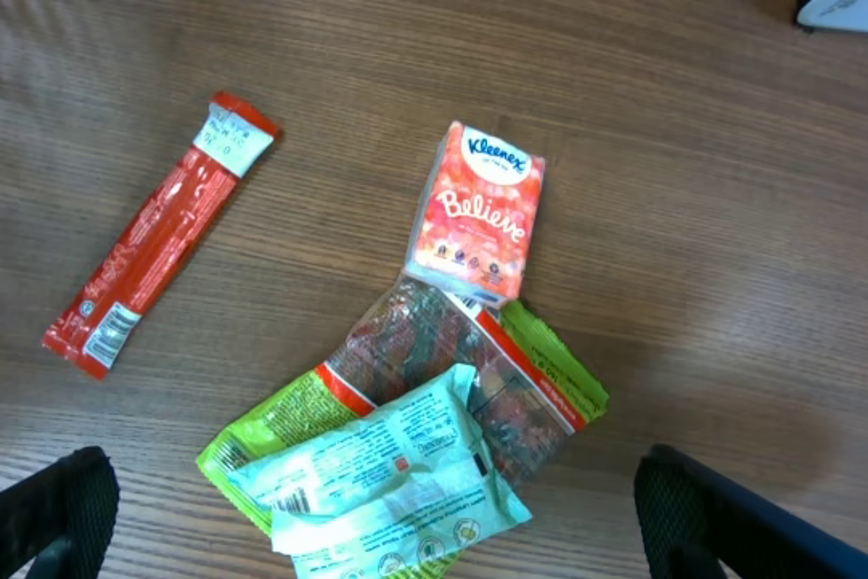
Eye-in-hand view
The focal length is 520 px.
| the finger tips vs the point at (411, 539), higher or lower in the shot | Higher |
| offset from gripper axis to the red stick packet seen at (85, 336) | Left by 142 millimetres, down by 58 millimetres |
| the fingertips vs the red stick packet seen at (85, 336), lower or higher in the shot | Lower |
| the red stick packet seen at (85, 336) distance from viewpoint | 251 millimetres |
